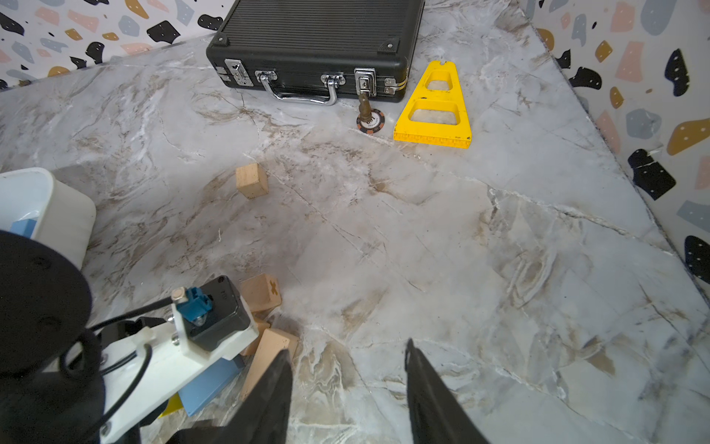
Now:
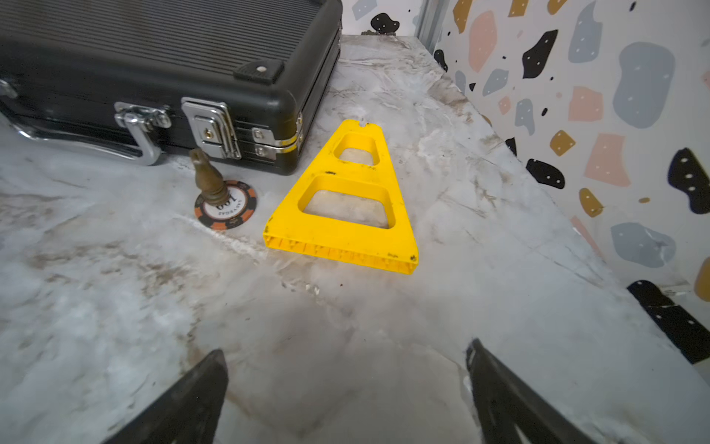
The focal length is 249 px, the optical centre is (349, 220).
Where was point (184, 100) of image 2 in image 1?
[356, 70]
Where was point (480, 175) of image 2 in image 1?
[523, 87]
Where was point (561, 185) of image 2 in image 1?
[599, 86]
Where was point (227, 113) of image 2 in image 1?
[374, 73]
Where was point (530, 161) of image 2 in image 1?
[580, 69]
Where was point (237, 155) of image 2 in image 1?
[374, 94]
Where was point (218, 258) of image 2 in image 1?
[372, 146]
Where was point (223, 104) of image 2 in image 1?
[373, 69]
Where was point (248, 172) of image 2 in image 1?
[377, 103]
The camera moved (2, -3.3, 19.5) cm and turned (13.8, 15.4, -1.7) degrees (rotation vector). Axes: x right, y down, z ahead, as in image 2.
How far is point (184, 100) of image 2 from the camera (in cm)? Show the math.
In image 1: (356, 70)
Lens distortion: small, but non-square pixels can throw off triangulation
Estimated depth ≈ 14.9 cm
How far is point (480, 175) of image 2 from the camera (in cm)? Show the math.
In image 1: (523, 87)
Lens distortion: small, but non-square pixels can throw off triangulation
Estimated depth ≈ 22.3 cm
